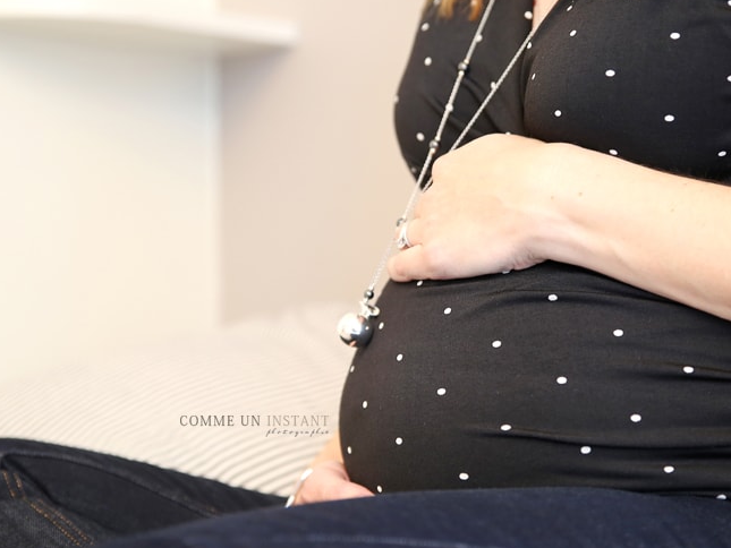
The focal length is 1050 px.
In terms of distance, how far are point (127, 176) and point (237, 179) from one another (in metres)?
0.21

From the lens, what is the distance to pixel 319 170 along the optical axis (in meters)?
1.81

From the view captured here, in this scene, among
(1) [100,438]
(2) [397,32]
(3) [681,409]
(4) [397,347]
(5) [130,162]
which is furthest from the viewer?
(5) [130,162]

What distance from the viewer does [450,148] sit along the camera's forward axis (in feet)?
2.68

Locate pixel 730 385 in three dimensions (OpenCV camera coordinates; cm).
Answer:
(20, 6, 58)

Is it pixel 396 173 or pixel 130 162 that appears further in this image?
pixel 130 162

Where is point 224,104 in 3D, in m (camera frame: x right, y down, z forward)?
(-0.28, -0.33, 2.07)

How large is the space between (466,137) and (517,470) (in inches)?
11.5

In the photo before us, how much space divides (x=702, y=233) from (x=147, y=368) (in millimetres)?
808

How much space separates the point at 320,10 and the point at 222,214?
50 centimetres

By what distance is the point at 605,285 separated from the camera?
613 mm

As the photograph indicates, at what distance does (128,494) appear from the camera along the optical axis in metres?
0.80

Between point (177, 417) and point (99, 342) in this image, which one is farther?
point (99, 342)

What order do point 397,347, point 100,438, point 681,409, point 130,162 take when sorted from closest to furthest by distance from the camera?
point 681,409, point 397,347, point 100,438, point 130,162

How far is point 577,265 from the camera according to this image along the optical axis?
0.63 m

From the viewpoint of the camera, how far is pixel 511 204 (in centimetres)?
64

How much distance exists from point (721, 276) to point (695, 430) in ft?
0.29

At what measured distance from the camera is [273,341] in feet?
4.45

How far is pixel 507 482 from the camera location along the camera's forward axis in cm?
61

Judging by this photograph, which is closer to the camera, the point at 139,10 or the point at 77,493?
the point at 77,493

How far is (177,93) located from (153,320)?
45cm

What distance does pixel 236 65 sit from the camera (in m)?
2.02

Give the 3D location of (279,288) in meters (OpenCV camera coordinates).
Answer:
(-0.16, 0.03, 1.95)
